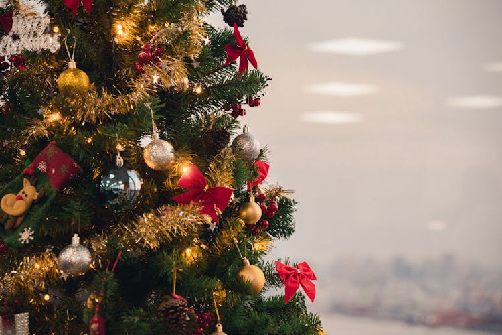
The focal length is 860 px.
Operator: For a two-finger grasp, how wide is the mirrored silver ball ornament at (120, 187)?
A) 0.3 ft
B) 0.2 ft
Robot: B
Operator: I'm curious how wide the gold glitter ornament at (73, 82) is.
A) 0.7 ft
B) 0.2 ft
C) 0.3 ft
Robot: B
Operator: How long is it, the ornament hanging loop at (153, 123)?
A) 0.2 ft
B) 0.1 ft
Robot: A
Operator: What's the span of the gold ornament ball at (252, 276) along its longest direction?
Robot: 0.2 ft.
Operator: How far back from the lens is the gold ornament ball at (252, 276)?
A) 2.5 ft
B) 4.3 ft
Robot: B
